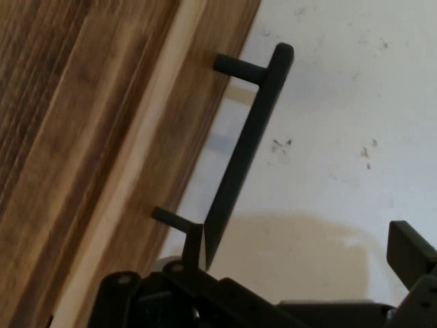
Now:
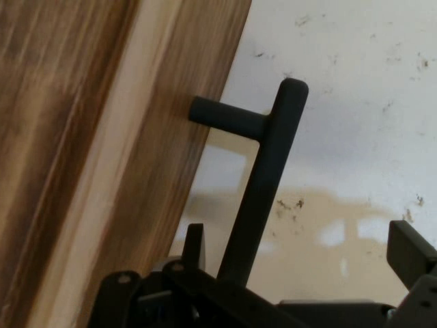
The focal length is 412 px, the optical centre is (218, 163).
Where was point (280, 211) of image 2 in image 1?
[275, 147]
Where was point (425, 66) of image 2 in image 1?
[385, 47]
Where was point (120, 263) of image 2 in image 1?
[163, 154]
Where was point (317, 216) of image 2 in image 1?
[300, 151]
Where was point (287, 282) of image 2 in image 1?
[275, 197]
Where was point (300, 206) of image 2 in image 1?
[289, 144]
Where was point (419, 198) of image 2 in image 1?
[374, 140]
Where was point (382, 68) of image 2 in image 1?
[355, 47]
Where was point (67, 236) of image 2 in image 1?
[136, 122]
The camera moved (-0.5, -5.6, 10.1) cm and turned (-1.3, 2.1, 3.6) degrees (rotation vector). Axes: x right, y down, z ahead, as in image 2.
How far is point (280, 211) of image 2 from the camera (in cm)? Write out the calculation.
Same point in image 1: (275, 147)
Lens distortion: small
Without the rotation = (275, 147) rotated by (1.3, -2.1, -3.6) degrees = (258, 135)
Parallax in y = 135 - 211 = -76 px
Pixels from centre = 135 - 163 = -28 px
Depth = (focal length * move down - pixels from centre * move ahead) / parallax = (412 * (-5.6) - (-28) * 10.1) / (-76) = (-2307.2 - (-282.8)) / (-76) = -2024.4 / (-76) = 26.6 cm
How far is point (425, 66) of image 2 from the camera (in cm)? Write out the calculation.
Same point in image 1: (385, 47)
Lens distortion: small
Without the rotation = (385, 47) rotated by (1.3, -2.1, -3.6) degrees = (361, 29)
Parallax in x = 361 - 425 = -64 px
Pixels from centre = 361 - 218 = 143 px
Depth = (focal length * move right - pixels from centre * move ahead) / parallax = (412 * (-0.5) - 143 * 10.1) / (-64) = (-206 - 1444.3) / (-64) = -1650.3 / (-64) = 25.8 cm
